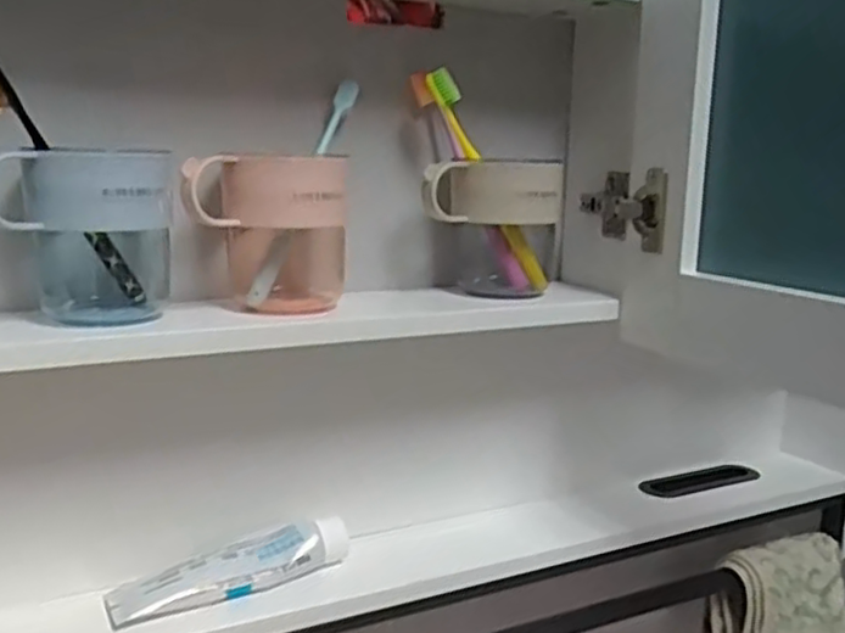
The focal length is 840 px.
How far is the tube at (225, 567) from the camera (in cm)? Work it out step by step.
Edge pixels: (106, 612), (347, 533)
Real size across the view ≈ 17.5 cm
Apparent size = sqrt((347 - 106)^2 + (612 - 533)^2) = 254 px
Distance from the camera = focal length * real size / apparent size = 840 * 17.5 / 254 = 57.9 cm
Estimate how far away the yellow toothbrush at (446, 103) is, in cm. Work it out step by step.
Edge pixels: (433, 70), (546, 288)
Real size across the view ≈ 18.4 cm
Apparent size = sqrt((546 - 433)^2 + (288 - 70)^2) = 246 px
Distance from the camera = focal length * real size / apparent size = 840 * 18.4 / 246 = 62.8 cm
